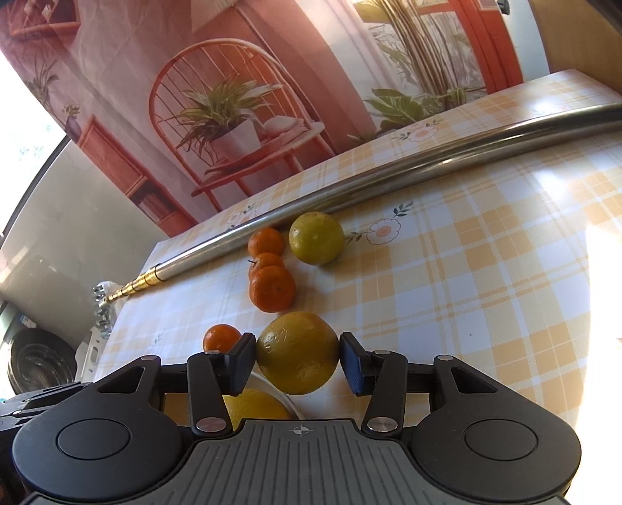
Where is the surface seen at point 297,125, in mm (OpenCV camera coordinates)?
(1, -353, 640)

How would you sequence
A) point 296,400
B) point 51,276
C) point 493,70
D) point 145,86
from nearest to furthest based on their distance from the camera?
point 296,400, point 493,70, point 145,86, point 51,276

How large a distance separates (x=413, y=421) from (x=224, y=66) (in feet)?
2.35

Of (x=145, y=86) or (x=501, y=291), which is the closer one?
(x=501, y=291)

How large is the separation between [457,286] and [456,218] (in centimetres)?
6.3

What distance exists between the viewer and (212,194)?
34.06 inches

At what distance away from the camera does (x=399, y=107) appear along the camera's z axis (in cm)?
54.5

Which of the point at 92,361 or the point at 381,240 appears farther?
the point at 92,361

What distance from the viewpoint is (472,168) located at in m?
0.22

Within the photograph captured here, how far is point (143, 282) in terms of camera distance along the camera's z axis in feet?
1.51

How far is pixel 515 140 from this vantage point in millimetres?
183

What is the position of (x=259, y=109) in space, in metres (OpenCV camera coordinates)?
(-0.091, -0.390, 0.619)

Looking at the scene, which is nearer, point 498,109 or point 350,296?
point 350,296

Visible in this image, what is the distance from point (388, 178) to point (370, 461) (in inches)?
9.66

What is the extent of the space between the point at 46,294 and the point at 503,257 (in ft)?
5.48

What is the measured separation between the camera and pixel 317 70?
52.1 centimetres

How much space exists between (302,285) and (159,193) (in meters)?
0.83

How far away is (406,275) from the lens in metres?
0.20

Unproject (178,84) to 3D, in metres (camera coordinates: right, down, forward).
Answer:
(-0.296, -0.469, 0.572)

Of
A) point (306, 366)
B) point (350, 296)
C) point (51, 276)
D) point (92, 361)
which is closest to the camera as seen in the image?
point (306, 366)

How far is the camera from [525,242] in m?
0.15

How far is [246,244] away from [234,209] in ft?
0.48

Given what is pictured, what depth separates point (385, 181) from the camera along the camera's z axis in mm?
250
